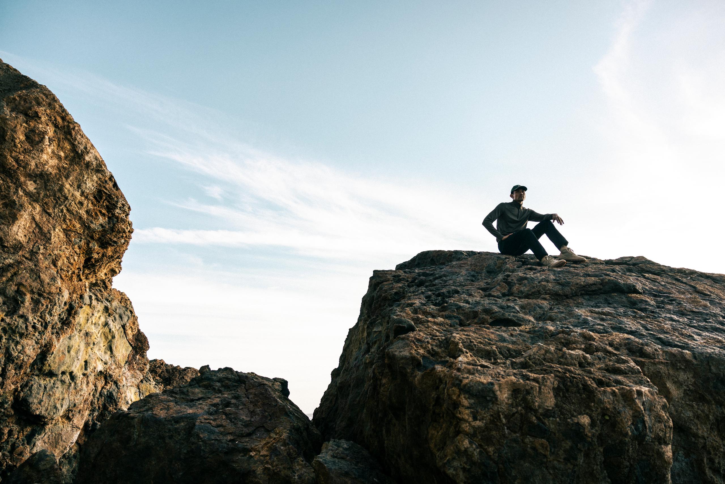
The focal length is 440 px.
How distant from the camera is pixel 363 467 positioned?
6.50 metres

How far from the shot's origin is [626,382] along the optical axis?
18.1ft

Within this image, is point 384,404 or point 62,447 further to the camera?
point 62,447

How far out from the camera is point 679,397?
6.04 meters

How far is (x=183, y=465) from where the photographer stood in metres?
6.64

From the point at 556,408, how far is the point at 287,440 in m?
4.18

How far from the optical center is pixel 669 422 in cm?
534

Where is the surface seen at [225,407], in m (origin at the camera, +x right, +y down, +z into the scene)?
(-2.43, 2.91, 7.86)

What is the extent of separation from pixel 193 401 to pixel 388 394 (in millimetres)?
3751

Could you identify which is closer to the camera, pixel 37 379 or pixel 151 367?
pixel 37 379

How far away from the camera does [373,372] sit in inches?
287

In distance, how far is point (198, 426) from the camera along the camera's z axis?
278 inches

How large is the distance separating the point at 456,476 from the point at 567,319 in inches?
147

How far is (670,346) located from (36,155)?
11299 mm

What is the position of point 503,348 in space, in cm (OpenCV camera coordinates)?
(206, 156, 650)

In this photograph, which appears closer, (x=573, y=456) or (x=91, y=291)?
(x=573, y=456)

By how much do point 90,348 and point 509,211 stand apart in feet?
36.1

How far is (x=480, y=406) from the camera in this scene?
17.2 feet

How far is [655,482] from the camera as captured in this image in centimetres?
504

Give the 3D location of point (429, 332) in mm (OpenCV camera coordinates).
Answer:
(1072, 1452, 7117)

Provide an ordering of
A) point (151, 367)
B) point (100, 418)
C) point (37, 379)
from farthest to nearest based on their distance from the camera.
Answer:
point (151, 367), point (100, 418), point (37, 379)

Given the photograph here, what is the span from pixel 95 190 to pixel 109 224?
2.51 feet

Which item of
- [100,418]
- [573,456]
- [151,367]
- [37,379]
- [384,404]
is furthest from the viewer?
[151,367]
